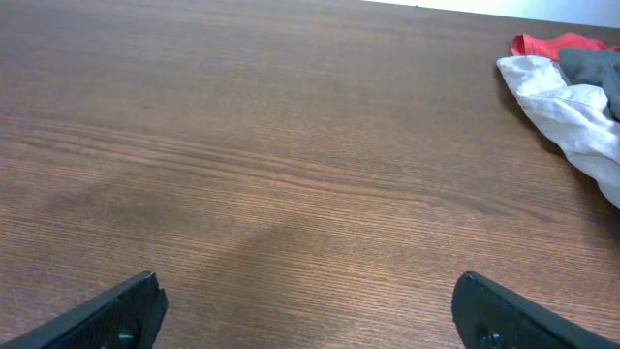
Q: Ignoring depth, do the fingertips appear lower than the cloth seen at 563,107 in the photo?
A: yes
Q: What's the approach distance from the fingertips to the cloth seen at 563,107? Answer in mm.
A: ~236mm
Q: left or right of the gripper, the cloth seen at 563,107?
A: right
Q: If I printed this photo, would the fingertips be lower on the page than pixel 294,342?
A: no
